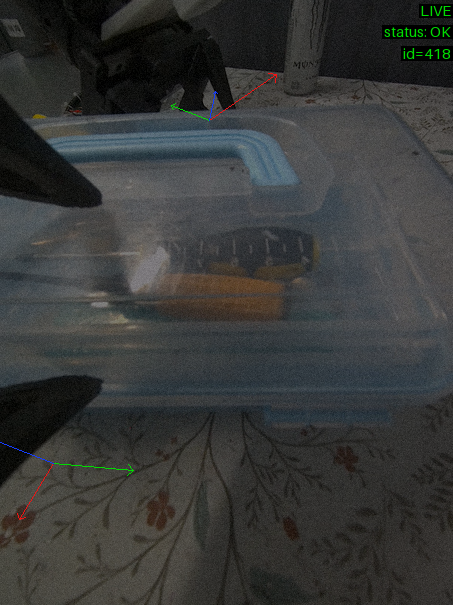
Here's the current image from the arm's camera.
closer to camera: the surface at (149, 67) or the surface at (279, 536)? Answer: the surface at (279, 536)
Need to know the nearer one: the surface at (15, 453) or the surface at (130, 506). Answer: the surface at (15, 453)
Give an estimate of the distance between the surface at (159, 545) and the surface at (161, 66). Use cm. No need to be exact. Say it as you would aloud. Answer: thirty-two centimetres
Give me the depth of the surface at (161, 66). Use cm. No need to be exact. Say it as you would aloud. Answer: twenty centimetres
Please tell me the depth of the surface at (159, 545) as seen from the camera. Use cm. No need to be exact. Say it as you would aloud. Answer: fourteen centimetres
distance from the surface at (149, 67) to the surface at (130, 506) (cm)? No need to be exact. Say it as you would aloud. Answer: thirty centimetres
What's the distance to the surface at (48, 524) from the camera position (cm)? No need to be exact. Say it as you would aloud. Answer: fifteen centimetres
